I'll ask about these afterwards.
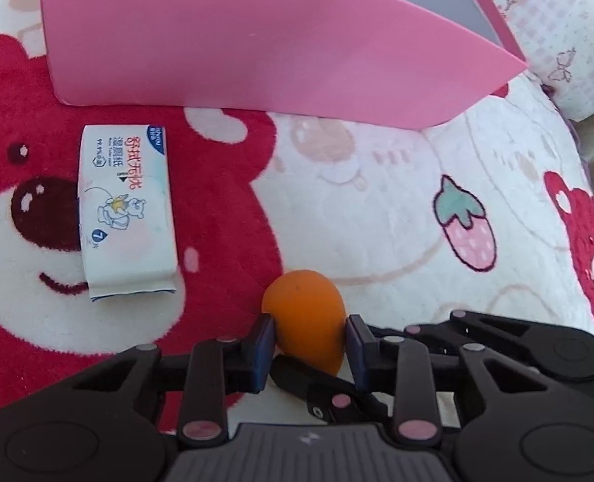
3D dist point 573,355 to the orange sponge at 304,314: 123 mm.
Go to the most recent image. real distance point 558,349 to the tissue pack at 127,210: 203 mm.
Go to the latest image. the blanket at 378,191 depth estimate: 246 mm.
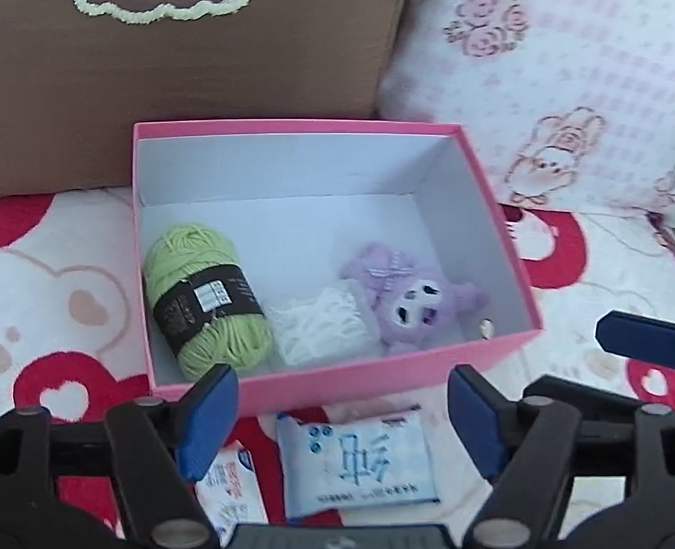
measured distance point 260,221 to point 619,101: 403 mm.
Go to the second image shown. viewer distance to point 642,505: 61 mm.
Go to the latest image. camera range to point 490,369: 490 mm.
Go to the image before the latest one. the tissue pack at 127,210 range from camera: 152 mm.
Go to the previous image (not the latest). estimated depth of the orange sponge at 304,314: 152 mm.
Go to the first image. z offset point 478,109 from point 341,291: 131 mm.
